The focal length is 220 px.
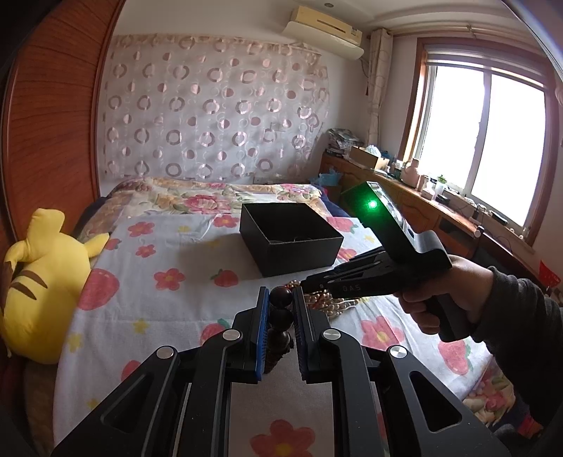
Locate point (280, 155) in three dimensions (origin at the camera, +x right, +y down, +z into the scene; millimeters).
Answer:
(-5, -872, 2140)

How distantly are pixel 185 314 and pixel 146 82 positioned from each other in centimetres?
212.5

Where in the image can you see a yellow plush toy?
[45,281]

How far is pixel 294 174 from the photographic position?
2299 mm

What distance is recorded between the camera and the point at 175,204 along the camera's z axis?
101.3 cm

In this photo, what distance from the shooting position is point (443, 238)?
1126mm

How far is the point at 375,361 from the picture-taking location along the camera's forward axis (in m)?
0.065

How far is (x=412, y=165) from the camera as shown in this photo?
150.3 cm

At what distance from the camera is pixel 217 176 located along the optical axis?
2047 mm

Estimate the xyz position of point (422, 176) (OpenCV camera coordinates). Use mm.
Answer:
(1167, -519, 1454)

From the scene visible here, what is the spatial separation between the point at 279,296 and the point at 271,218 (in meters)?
0.285

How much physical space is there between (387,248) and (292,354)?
14.2 cm

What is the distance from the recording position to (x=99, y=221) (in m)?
0.689

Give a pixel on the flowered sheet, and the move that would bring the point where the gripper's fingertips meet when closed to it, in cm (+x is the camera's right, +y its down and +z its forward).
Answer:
(169,253), offset (-17.3, -1.3, 17.2)

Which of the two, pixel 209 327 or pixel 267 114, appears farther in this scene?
pixel 267 114

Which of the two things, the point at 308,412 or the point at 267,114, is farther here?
the point at 267,114

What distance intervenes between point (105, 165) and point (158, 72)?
100.5cm

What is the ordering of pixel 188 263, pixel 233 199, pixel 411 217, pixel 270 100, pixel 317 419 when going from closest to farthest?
pixel 317 419
pixel 188 263
pixel 233 199
pixel 411 217
pixel 270 100

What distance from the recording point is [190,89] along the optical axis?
1.482 m
